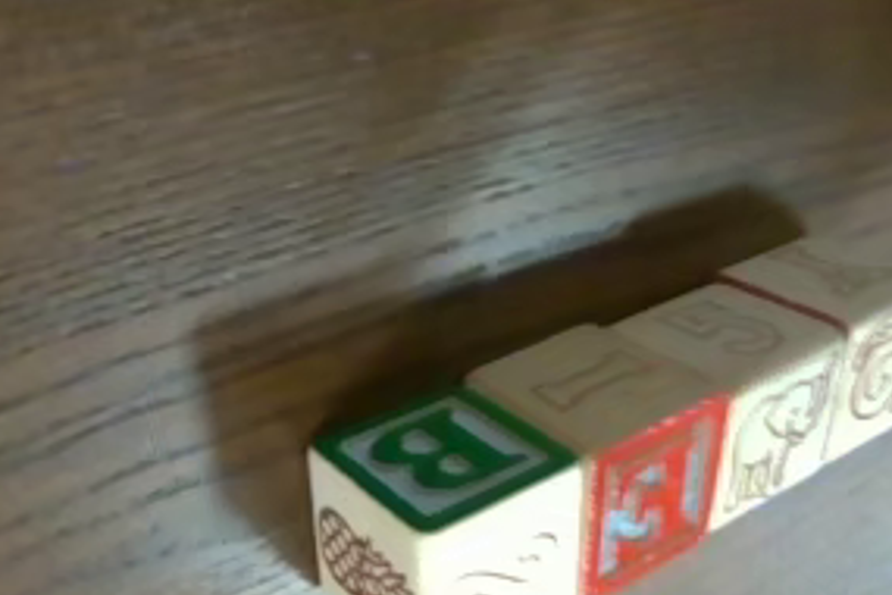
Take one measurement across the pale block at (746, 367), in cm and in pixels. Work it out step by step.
Physical span ≈ 3.9 cm
Endpoints: (708, 285), (799, 480)
Span in pixels = √((799 − 708)² + (480 − 285)²) = 215 px
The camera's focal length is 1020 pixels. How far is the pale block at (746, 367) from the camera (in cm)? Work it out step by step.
Depth = focal length × physical span / span in pixels = 1020 × 3.9 / 215 = 18.5 cm
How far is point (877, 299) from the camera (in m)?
0.178
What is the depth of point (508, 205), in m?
0.158
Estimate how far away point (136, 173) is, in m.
0.123
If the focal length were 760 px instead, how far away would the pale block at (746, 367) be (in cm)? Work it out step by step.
Depth = focal length × physical span / span in pixels = 760 × 3.9 / 215 = 13.8 cm
